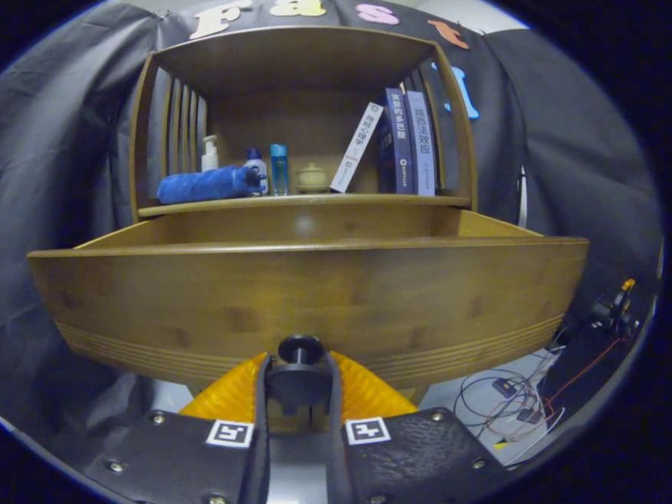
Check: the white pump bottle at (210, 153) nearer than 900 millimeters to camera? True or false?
True.
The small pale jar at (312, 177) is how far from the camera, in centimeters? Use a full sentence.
The small pale jar at (312, 177) has a depth from the camera of 55.8 centimeters.
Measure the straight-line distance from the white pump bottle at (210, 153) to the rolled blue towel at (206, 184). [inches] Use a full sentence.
The vector from the white pump bottle at (210, 153) to the rolled blue towel at (206, 184) has a length of 9.2 inches.
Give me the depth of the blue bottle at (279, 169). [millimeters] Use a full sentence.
The blue bottle at (279, 169) lies at roughly 557 millimeters from the camera.
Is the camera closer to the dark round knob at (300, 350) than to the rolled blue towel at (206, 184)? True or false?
True.
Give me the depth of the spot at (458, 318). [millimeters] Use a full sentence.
The range from the camera to the spot at (458, 318) is 164 millimeters.
